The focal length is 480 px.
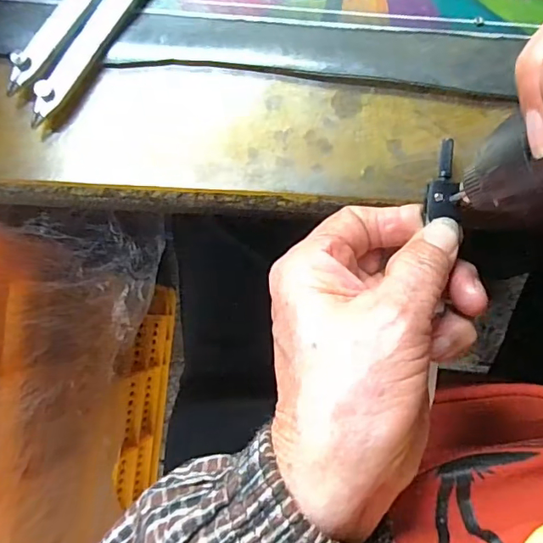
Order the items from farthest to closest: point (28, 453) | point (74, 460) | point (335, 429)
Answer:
point (74, 460) → point (28, 453) → point (335, 429)

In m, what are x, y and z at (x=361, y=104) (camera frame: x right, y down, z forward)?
(0.040, -0.074, 0.208)

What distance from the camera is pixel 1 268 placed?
434mm

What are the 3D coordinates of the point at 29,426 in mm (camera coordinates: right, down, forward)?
(-219, 140, 471)

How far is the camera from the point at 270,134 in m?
0.210

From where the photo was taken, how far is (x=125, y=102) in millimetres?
214

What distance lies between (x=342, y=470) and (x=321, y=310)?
50 millimetres

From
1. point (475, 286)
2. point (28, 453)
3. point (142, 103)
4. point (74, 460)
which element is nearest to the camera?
point (475, 286)

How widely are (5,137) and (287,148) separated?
0.121 meters

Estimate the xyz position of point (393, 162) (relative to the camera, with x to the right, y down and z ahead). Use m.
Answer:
(0.053, -0.048, 0.205)

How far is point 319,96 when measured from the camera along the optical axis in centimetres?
21.0

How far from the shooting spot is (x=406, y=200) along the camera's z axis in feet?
0.674

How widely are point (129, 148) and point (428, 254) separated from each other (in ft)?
0.437

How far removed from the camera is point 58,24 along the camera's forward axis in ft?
0.701

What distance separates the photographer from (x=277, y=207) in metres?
0.216

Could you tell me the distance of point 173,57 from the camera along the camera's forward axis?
0.212m

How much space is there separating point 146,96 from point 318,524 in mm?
179

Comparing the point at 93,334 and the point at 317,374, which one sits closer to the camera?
the point at 317,374

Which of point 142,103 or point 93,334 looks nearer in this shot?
point 142,103

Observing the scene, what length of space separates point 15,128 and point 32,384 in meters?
0.330

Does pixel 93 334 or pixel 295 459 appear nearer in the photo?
pixel 295 459

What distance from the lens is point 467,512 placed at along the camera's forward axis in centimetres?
20.6

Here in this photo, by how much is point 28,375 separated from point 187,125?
35.8 cm
